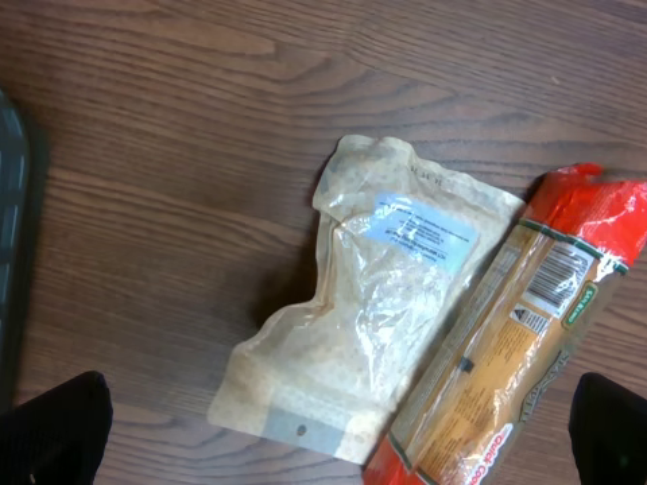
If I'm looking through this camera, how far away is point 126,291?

12.9 inches

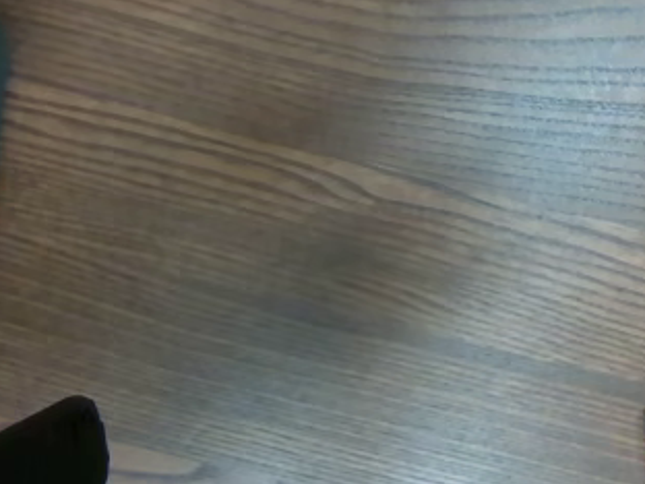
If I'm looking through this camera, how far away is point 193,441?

14.1 inches

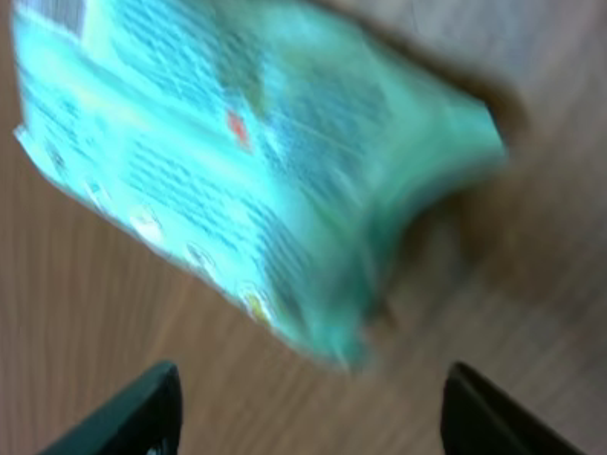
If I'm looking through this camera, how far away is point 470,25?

3.9 inches

